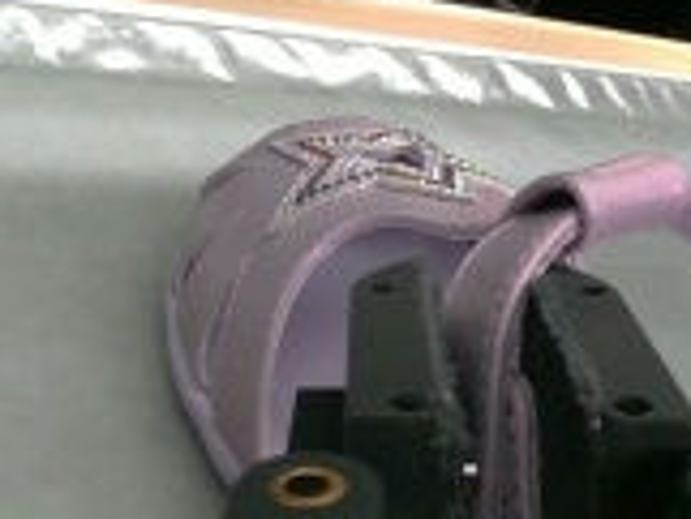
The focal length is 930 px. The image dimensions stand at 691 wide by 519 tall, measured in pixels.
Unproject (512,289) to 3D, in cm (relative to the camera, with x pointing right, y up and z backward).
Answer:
(1.6, -0.3, -8.7)

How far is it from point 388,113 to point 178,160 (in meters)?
0.077

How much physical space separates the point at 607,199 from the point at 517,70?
25.5 cm

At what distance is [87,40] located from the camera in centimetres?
25.7

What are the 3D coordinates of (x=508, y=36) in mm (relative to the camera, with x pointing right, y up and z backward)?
(69, 94, -390)

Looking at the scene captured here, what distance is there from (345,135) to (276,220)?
31 mm

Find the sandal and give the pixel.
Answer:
[431,255]

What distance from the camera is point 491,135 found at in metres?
0.289

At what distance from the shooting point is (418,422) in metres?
0.073

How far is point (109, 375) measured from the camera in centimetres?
16.8

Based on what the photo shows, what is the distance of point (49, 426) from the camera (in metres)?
0.155

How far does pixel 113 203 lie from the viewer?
0.681 feet

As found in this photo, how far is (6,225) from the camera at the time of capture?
19.2cm

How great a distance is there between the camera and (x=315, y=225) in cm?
15.1

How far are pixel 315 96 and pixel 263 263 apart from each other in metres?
0.138
